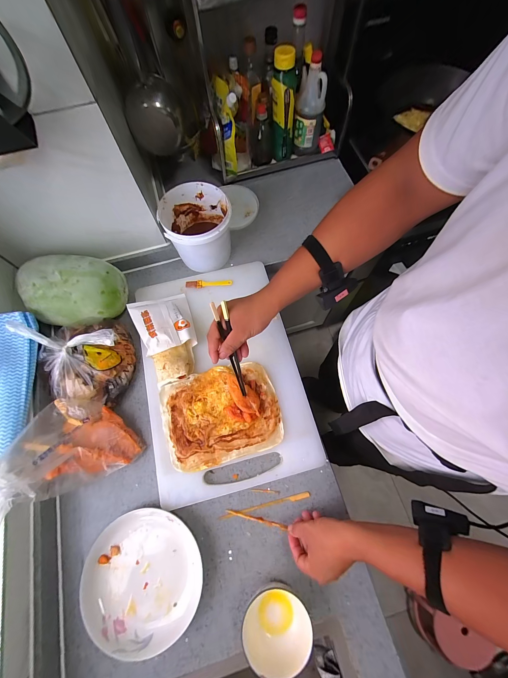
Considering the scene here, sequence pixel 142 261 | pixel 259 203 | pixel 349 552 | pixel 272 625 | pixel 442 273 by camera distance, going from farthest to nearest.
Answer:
pixel 259 203 > pixel 142 261 > pixel 272 625 > pixel 349 552 > pixel 442 273

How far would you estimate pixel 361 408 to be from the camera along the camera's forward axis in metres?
0.39

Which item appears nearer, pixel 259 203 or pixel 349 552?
pixel 349 552

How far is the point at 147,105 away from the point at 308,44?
457 mm

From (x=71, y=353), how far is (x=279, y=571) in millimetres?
625

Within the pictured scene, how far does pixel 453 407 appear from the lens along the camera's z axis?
25.3 cm

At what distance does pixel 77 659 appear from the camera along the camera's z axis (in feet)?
1.36

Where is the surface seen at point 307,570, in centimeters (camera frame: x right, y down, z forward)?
(8.9, 38.5, 39.1)

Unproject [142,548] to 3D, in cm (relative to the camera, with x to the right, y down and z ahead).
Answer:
(-22.0, 41.6, 47.3)

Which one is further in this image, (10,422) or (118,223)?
(118,223)

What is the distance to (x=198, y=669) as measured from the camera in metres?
0.41

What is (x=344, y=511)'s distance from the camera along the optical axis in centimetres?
49.4

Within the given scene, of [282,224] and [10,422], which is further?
[282,224]

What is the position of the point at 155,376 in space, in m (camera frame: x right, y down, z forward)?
(-0.228, 0.091, 0.579)

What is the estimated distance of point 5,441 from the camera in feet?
1.55

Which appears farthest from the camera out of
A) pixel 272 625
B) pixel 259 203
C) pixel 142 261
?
pixel 259 203

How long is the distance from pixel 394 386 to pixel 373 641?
1.636 ft

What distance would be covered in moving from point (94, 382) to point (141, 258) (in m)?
0.35

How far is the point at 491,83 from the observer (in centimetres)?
22.3

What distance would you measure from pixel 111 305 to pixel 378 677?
88.2 centimetres

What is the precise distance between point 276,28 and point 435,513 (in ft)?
3.56

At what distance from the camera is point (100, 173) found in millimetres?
508

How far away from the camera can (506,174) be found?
0.691 ft
